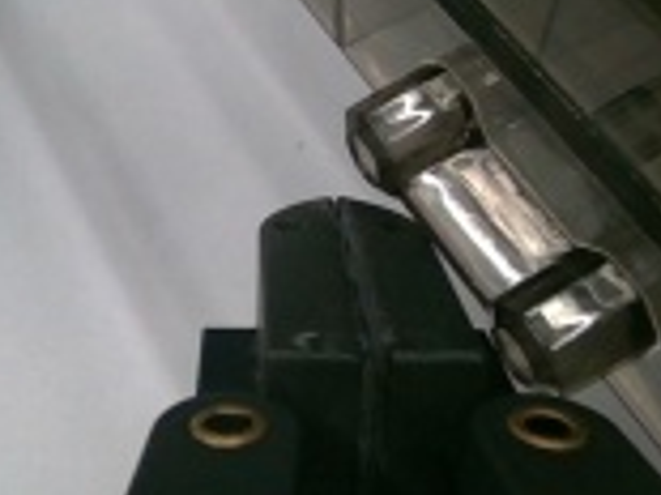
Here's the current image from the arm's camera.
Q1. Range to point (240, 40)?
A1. 21cm

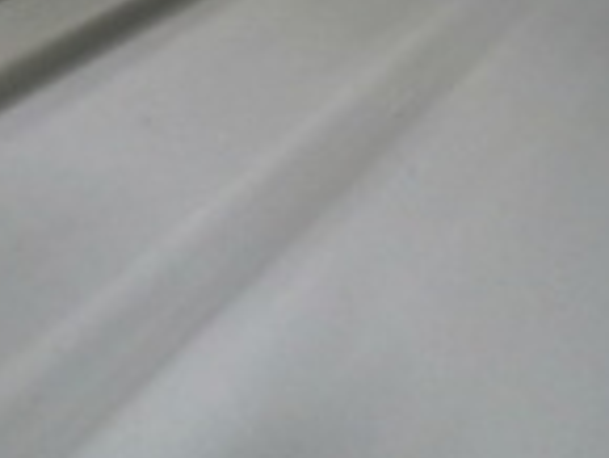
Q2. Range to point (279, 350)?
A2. 19cm

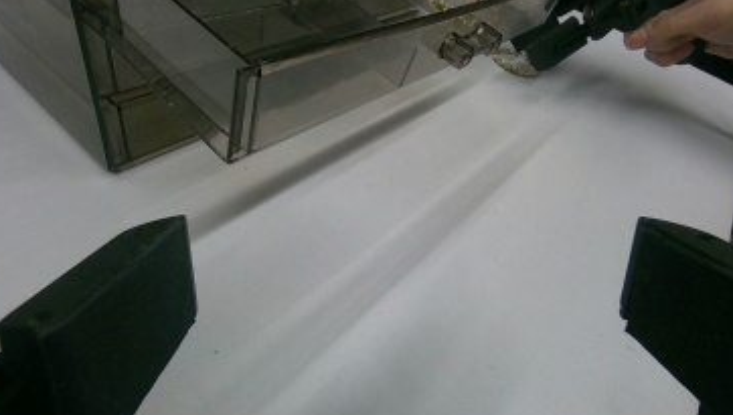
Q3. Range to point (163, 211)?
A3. 19cm

